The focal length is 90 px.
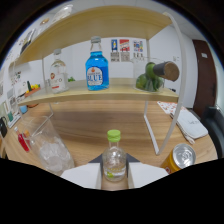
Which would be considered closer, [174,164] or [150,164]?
[174,164]

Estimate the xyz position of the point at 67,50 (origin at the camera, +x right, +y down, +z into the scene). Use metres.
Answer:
(-0.982, -1.371, 1.352)

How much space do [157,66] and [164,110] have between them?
39.1 centimetres

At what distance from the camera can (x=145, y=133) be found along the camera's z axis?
0.880ft

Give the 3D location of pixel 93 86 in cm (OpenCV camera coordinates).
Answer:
(-3.0, -4.2, 13.4)

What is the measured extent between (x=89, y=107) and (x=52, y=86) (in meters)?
0.322

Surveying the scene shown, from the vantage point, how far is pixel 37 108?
0.506 metres

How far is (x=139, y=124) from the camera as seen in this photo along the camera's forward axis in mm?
313

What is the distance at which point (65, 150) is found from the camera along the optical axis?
12.5 centimetres

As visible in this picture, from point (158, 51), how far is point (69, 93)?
214.4cm

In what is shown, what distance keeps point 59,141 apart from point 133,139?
0.666 ft

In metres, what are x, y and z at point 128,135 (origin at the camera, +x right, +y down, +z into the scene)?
(0.052, 0.073, 0.267)

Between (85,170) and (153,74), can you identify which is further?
(153,74)

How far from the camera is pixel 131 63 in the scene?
162.1 centimetres

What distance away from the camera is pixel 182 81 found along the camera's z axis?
9.4 centimetres

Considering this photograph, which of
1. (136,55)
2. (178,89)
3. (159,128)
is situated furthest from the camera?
(178,89)

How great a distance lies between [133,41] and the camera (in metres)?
1.356

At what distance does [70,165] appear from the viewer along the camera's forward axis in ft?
0.430

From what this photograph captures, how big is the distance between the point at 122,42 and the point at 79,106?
1778 mm

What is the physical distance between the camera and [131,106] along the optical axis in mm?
451

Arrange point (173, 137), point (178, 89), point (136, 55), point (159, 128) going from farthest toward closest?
point (178, 89) > point (136, 55) > point (159, 128) > point (173, 137)

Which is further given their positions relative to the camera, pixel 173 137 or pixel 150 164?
pixel 173 137

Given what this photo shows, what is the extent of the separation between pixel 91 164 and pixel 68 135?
0.718 ft
